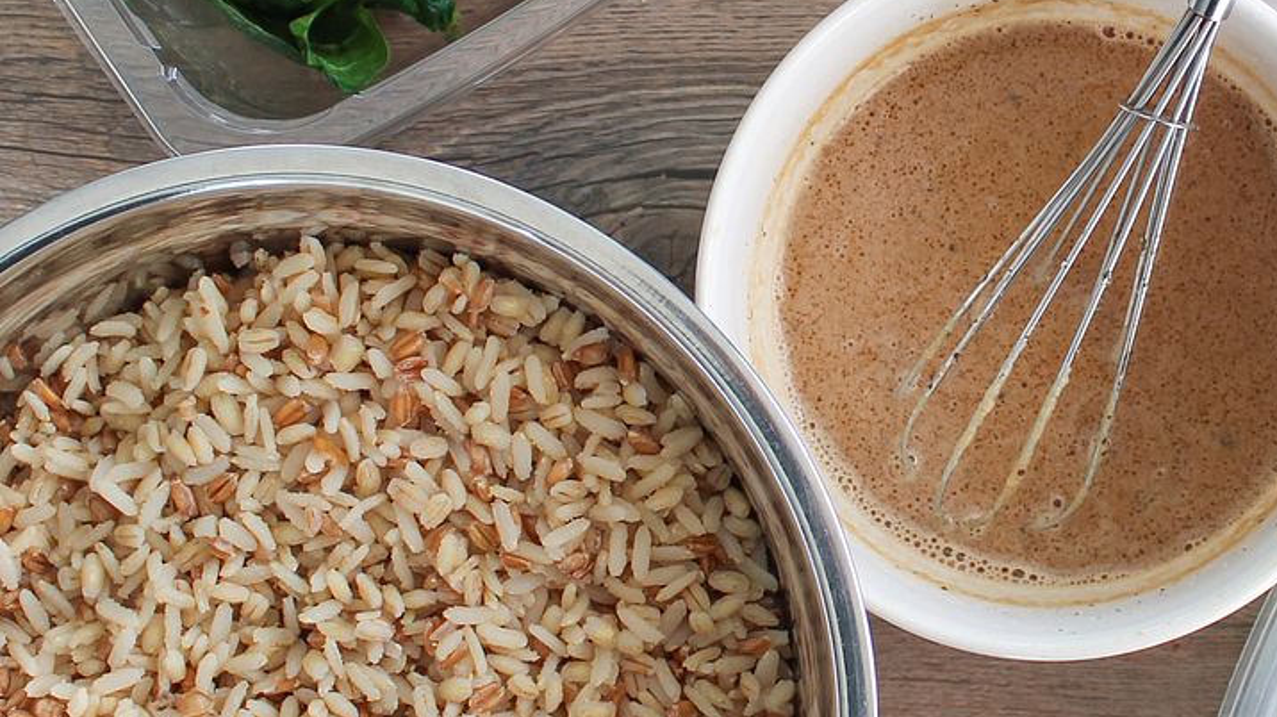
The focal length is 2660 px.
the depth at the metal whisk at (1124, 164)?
43.7 centimetres
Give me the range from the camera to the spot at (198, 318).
41.3 centimetres
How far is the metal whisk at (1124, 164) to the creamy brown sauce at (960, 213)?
2.8 centimetres
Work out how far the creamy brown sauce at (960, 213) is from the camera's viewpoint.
44.2 centimetres
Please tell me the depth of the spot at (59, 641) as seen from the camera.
40.6 centimetres
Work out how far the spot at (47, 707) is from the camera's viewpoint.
40.4 centimetres
